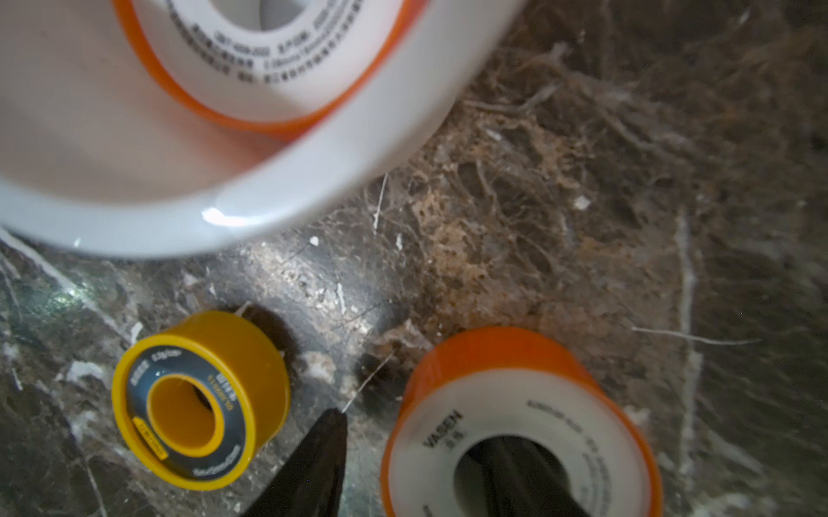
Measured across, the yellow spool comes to 51 mm.
